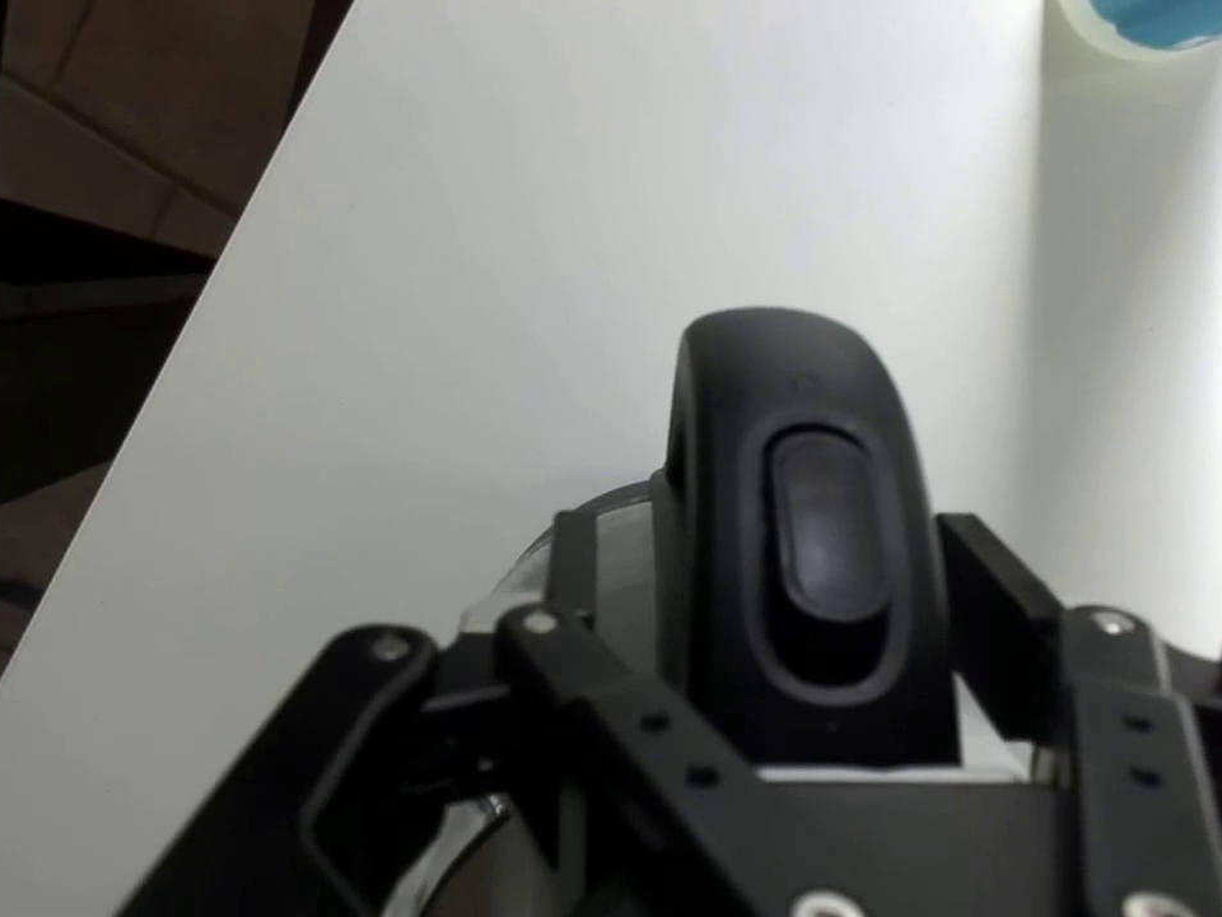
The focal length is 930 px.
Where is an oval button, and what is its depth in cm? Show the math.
Position in the image: (835, 529)
Edge pixels: (776, 534), (879, 522)
Span in pixels = sqrt((879 - 776)^2 + (534 - 522)^2) = 104 px
Physical span ≈ 1.7 cm
Distance from the camera = focal length * physical span / span in pixels = 930 * 1.7 / 104 = 15.2 cm
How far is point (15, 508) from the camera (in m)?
1.125
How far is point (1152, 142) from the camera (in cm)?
30.2
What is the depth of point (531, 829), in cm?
11.8
